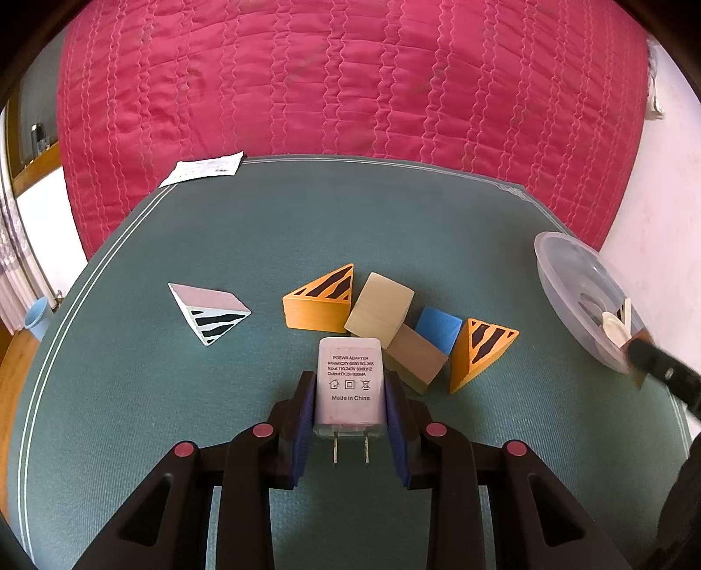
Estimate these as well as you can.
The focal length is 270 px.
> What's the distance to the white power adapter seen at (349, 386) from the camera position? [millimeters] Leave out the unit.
109
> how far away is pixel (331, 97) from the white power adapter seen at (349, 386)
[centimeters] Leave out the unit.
50.6
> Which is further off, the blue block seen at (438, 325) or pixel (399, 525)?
blue block seen at (438, 325)
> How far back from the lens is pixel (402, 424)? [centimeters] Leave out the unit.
8.2
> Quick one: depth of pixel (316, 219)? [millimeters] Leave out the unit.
283
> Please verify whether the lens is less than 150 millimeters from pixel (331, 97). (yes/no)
no
